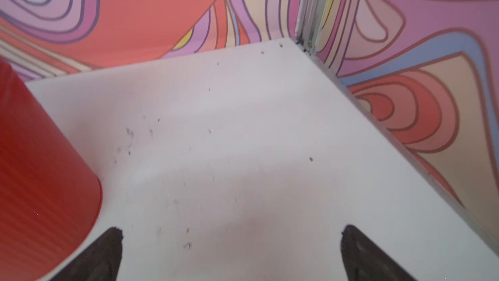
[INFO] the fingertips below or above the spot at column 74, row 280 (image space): Above.
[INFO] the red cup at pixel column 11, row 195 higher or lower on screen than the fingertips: Higher.
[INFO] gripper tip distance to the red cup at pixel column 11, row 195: 14.3 cm.
